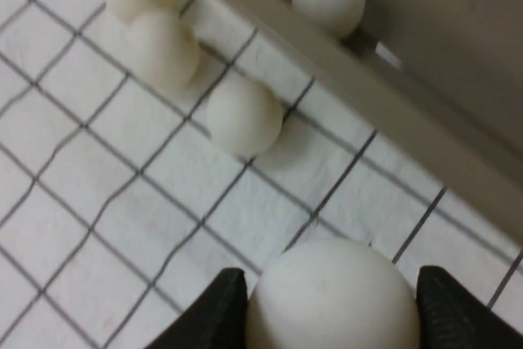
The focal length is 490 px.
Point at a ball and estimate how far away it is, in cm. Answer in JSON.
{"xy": [334, 312], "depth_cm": 9.5}
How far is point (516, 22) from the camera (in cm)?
27.7
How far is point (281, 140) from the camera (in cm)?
27.1
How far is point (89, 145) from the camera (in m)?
0.282
